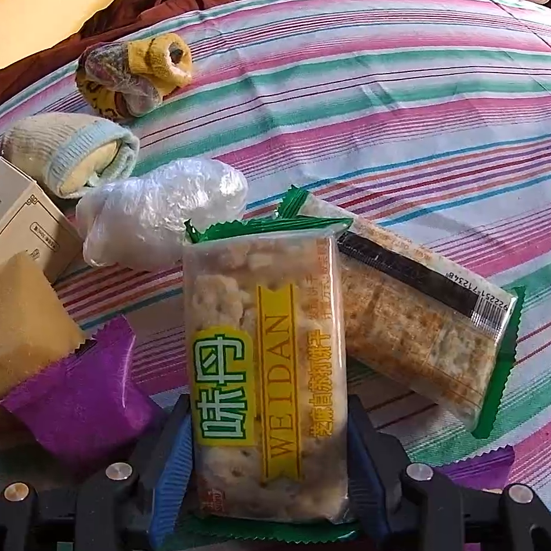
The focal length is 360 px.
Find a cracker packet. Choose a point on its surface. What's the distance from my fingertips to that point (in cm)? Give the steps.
Where the fingertips would meet: pixel (270, 405), depth: about 12.9 cm
Cracker packet: pixel (261, 283), depth: about 10.6 cm
Forward = object depth - fingertip depth = 10.6 - 12.9 = -2.3 cm
Right of the fingertips: about -0.3 cm
Down from the fingertips: about -4.4 cm
Distance = sqrt(forward^2 + right^2 + down^2) = sqrt((-2.3)^2 + (-0.3)^2 + (-4.4)^2) = 5.0 cm
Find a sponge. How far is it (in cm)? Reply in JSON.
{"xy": [3, 349], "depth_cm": 9.4}
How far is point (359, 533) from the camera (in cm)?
9.8
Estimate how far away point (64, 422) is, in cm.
9.4
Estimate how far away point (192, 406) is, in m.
0.105
